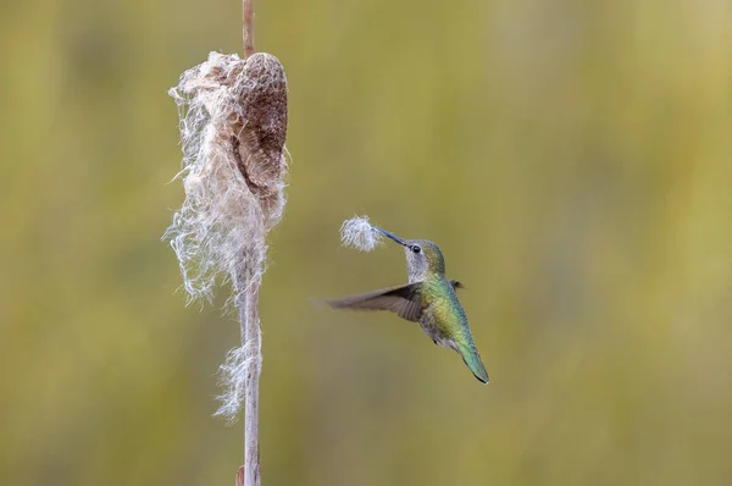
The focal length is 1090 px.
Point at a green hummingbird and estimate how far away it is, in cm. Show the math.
Location: (425, 301)
Edges: (373, 228), (488, 379)
Size in pixels = √((488 − 373)² + (379 − 228)²) = 190 px
Physical size ≈ 10.0 cm
Depth = focal length × physical size / size in pixels = 1090 × 10.0 / 190 = 57.4 cm
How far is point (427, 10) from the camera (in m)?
0.77
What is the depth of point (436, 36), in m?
0.77
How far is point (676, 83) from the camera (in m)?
0.76
